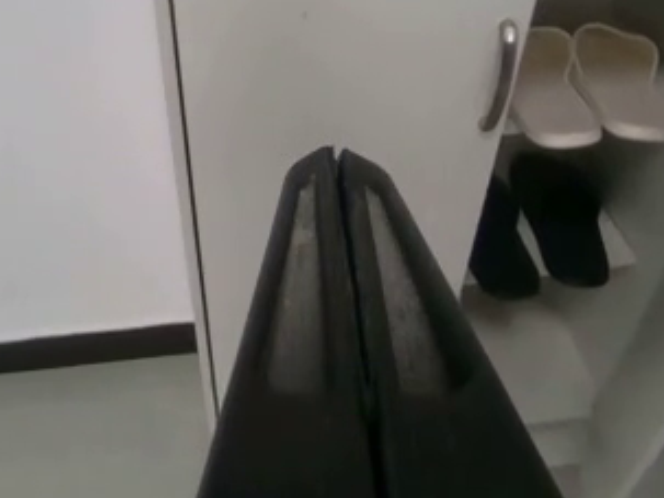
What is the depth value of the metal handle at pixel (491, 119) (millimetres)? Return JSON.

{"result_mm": 510}

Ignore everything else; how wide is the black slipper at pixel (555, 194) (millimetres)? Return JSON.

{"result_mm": 83}

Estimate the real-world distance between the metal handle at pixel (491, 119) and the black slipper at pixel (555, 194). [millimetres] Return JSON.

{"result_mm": 362}

